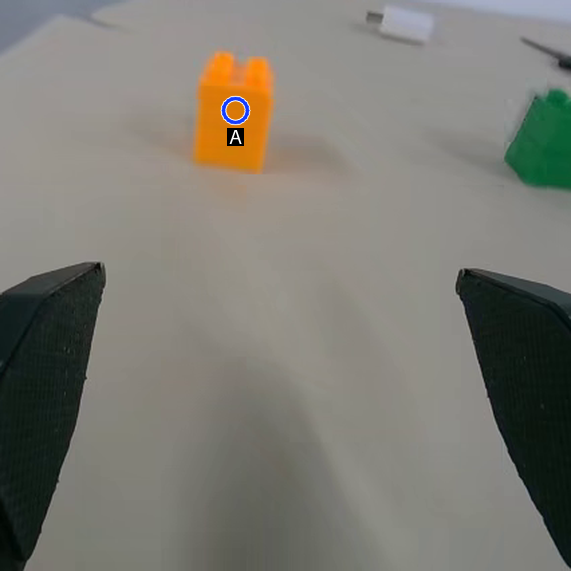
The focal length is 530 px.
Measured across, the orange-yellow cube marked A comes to 30mm.
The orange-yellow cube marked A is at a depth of 221mm.
